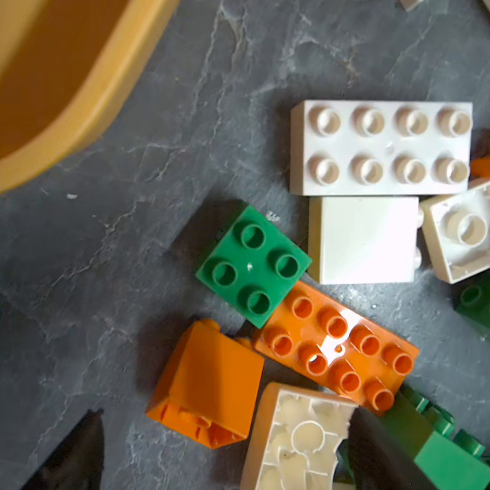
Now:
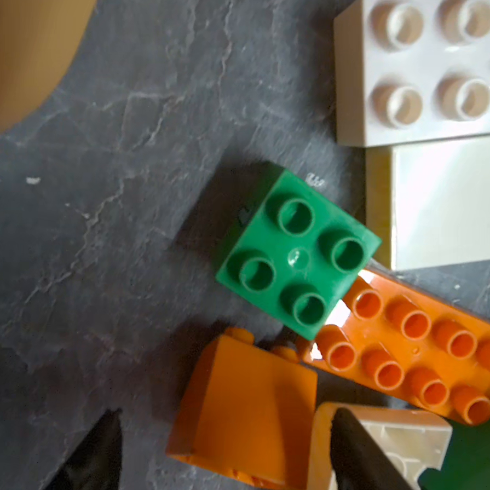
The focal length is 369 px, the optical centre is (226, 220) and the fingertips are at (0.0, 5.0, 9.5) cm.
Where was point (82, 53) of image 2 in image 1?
[120, 113]
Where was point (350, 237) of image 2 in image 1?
[289, 254]
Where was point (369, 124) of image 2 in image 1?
[305, 181]
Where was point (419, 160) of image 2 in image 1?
[338, 207]
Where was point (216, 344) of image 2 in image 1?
[191, 328]
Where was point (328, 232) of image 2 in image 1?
[275, 250]
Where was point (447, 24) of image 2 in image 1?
[357, 124]
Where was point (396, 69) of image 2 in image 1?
[324, 148]
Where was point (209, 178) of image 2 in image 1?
[197, 207]
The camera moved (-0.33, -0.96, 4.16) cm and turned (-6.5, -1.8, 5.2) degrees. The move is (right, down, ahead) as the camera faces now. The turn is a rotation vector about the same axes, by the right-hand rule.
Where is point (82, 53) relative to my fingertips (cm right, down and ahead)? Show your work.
In image 1: (120, 113)
Lens distortion: small
With the camera's turn undone = (120, 113) rotated by (6.5, 1.8, -5.2) degrees = (117, 77)
Parallax in x = 117 − 82 = 35 px
Pixels from centre = 117 − 226 = -109 px
Depth = (focal length × move right − pixels from centre × move ahead) ÷ parallax = (369 × (-0.33) − (-109) × 4.16) ÷ 35 = (-121.77 − (-453.44)) ÷ 35 = 331.67 ÷ 35 = 9.5 cm
Right of the camera ≈ -3.7 cm
Down from the camera ≈ -4.0 cm
Offset = (right, down, depth) − fingertips = (-3.7, -4.0, 9.5) − (0.0, 5.0, 9.5) = (-3.7, -9.0, 0.0) cm
Between the fingers? no
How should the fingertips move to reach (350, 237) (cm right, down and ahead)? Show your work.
In image 1: (289, 254)
Lens distortion: small
With the camera's turn undone = (289, 254) rotated by (6.5, 1.8, -5.2) degrees = (302, 206)
Parallax in x = 302 − 350 = -48 px
Pixels from centre = 302 − 226 = 76 px
Depth = (focal length × move right − pixels from centre × move ahead) ÷ parallax = (369 × (-0.33) − 76 × 4.16) ÷ (-48) = (-121.77 − 316.16) ÷ (-48) = -437.93 ÷ (-48) = 9.1 cm
Right of the camera = (x − centre x) × depth ÷ focal length = (350 − 226) × 9.1 ÷ 369 = 3.1 cm
Down from the camera = (y − centre y) × depth ÷ focal length = (237 − 220) × 9.1 ÷ 369 = 0.4 cm
Offset = (right, down, depth) − fingertips = (3.1, 0.4, 9.1) − (0.0, 5.0, 9.5) = (3.1, -4.6, -0.4) cm
Between the fingers? no
